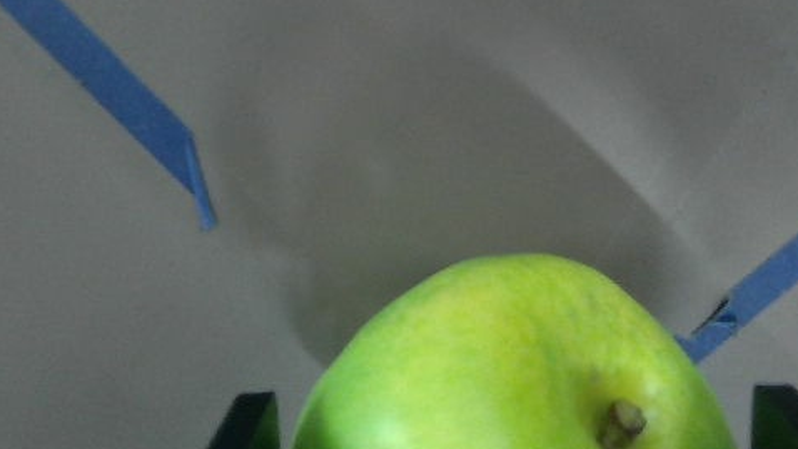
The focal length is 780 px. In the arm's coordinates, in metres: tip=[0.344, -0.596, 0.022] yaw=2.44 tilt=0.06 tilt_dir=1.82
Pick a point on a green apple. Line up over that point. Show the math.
Green apple: pixel (513, 394)
Spot straight below the gripper: (509, 406)
Error right in the image ≈ -0.002 m
Error up in the image ≈ 0.014 m
Image right, in the arm's axes = (cos(yaw), sin(yaw)) = (cos(2.44), sin(2.44)) = (-0.764, 0.645)
Image up, in the arm's axes = (-sin(yaw), cos(yaw)) = (-0.645, -0.764)
Move = error right * image right + error up * image up = -0.002 * (-0.764, 0.645) + 0.014 * (-0.645, -0.764) = (-0.008, -0.012) m
Target = tip + move = (0.344, -0.596) + (-0.008, -0.012) = (0.336, -0.608) m
Length of the move = sqrt((-0.008)^2 + (-0.012)^2) = 0.014 m
Lined up to begin with (within 0.02 m)? 0.014 < 0.02, so yes
